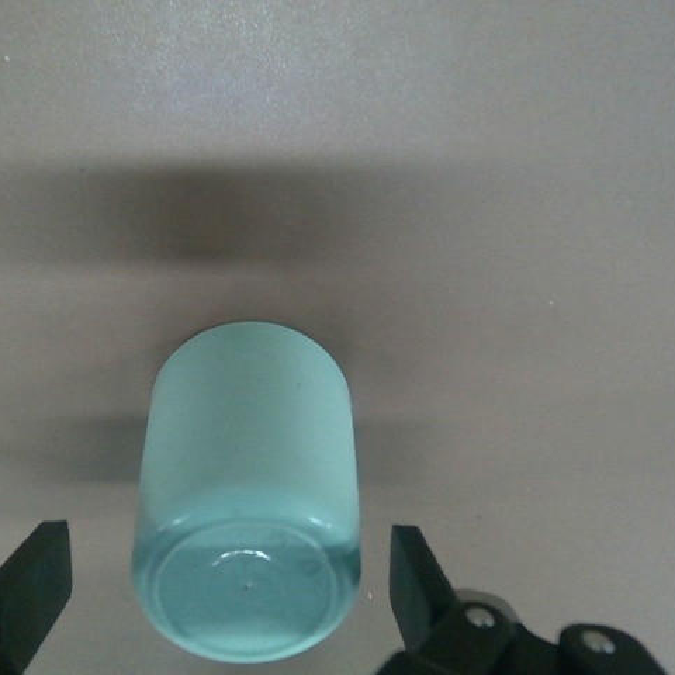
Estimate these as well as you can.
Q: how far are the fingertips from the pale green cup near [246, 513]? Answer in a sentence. The gap between the jaw tips and the pale green cup near [246, 513] is about 4.9 centimeters.
